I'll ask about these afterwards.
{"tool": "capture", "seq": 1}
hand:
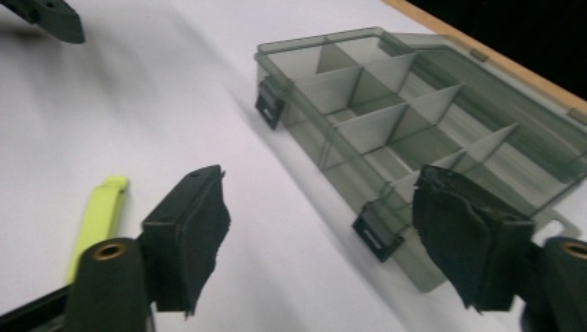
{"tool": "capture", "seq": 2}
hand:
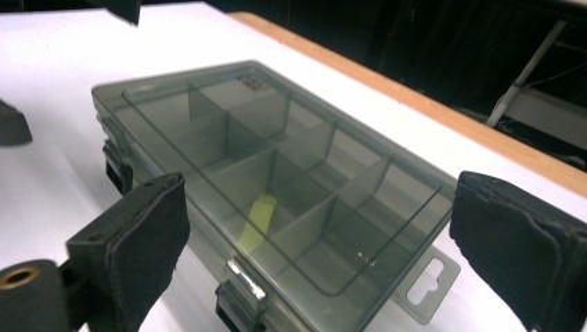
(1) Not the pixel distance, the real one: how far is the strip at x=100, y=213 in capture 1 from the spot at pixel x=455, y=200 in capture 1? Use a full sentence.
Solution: The spot at pixel x=455, y=200 in capture 1 lies at a distance from the strip at x=100, y=213 in capture 1 of about 16 cm.
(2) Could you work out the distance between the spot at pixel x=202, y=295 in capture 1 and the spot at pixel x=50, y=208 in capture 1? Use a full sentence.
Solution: Measured in 3D, the distance from the spot at pixel x=202, y=295 in capture 1 to the spot at pixel x=50, y=208 in capture 1 is 10 cm.
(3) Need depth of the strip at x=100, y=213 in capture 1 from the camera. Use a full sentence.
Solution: The estimated depth of the strip at x=100, y=213 in capture 1 from the camera is 15 cm.
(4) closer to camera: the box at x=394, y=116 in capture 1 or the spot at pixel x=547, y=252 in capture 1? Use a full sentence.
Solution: Between the box at x=394, y=116 in capture 1 and the spot at pixel x=547, y=252 in capture 1, the lens is nearest to the spot at pixel x=547, y=252 in capture 1.
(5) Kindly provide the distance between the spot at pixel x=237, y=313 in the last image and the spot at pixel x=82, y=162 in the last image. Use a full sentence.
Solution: The distance from the spot at pixel x=237, y=313 in the last image to the spot at pixel x=82, y=162 in the last image is 16 cm.
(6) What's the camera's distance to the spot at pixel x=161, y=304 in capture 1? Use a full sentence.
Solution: In camera coordinates, the spot at pixel x=161, y=304 in capture 1 has a depth of 7 cm.
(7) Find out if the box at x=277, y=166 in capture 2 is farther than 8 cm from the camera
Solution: yes
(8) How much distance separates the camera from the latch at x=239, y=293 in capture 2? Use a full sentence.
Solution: Relative to the camera, the latch at x=239, y=293 in capture 2 sits at a depth of 12 cm.
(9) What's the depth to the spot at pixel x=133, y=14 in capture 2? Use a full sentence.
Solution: The distance from the camera to the spot at pixel x=133, y=14 in capture 2 is 18 cm.
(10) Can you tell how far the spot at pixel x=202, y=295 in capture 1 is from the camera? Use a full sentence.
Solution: The spot at pixel x=202, y=295 in capture 1 appears at a camera distance of 15 cm.
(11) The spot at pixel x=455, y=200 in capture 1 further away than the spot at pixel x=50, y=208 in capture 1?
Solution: no
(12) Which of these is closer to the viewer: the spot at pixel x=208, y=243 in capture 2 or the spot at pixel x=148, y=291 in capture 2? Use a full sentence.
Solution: In the depth comparison of the spot at pixel x=208, y=243 in capture 2 and the spot at pixel x=148, y=291 in capture 2, the closer one is the spot at pixel x=148, y=291 in capture 2.
